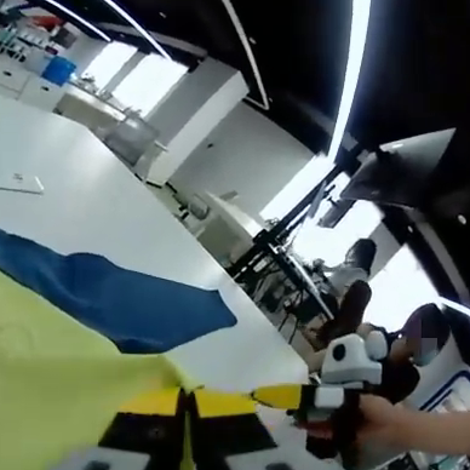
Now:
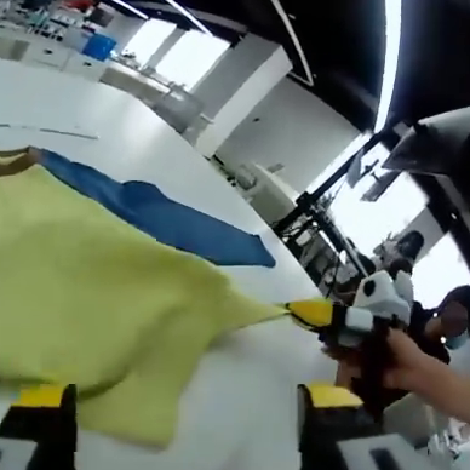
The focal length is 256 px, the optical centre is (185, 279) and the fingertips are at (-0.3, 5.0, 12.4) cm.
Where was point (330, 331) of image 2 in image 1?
[298, 410]
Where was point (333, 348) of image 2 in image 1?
[302, 422]
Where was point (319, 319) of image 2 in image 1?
[286, 403]
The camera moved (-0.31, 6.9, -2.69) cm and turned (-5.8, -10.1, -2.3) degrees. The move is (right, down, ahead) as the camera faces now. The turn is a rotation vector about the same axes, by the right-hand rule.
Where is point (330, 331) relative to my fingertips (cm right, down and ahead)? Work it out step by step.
Match in image 1: (298, 410)
Lens distortion: too large to triangulate
Estimated depth ≈ 24.4 cm
Right of the camera ≈ 15.9 cm
Down from the camera ≈ 5.7 cm
Offset = (right, down, depth) − fingertips = (15.9, 5.7, 24.4) − (-0.3, 5.0, 12.4) = (16.2, 0.7, 12.0) cm
Would the fingertips close on that exact spot? no
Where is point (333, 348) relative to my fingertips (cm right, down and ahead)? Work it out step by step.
Match in image 1: (302, 422)
Lens distortion: too large to triangulate
Estimated depth ≈ 25.7 cm
Right of the camera ≈ 17.5 cm
Down from the camera ≈ 8.1 cm
Offset = (right, down, depth) − fingertips = (17.5, 8.1, 25.7) − (-0.3, 5.0, 12.4) = (17.8, 3.1, 13.3) cm
Would the fingertips close on that exact spot? no
